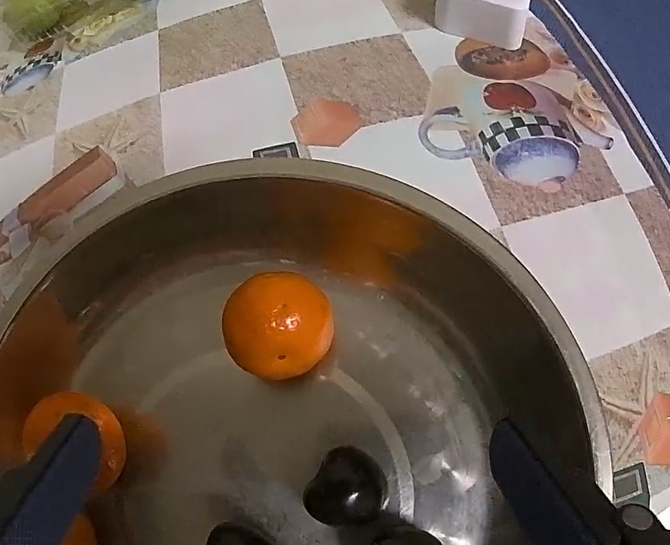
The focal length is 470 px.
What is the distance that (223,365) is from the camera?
17.0cm

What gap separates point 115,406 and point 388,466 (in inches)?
4.24

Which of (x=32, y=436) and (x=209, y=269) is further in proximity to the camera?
(x=209, y=269)

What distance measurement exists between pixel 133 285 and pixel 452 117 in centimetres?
15.7

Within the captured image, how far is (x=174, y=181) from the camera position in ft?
0.535

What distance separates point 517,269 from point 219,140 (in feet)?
0.469

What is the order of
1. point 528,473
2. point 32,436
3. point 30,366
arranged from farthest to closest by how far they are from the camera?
1. point 30,366
2. point 32,436
3. point 528,473

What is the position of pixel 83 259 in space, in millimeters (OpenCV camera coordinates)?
(-96, -6, 161)

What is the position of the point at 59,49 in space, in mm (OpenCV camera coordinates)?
(-185, -156, 254)

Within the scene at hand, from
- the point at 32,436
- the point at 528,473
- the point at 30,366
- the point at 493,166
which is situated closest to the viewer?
the point at 528,473

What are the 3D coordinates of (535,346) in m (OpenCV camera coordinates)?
(0.064, 0.023, 0.138)

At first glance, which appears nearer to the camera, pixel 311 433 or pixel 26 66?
pixel 311 433

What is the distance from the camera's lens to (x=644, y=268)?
6.64 inches

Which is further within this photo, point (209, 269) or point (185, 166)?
point (185, 166)

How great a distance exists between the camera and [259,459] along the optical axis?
0.517 feet

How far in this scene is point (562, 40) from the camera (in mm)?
220

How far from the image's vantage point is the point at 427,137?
199mm

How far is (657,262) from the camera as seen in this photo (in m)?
0.169

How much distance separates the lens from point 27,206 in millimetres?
207

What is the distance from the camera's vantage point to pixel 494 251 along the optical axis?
14.4 cm

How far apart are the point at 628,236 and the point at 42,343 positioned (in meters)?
0.249

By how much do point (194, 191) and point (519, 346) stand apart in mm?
125

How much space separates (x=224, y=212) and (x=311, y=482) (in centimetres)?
10.1
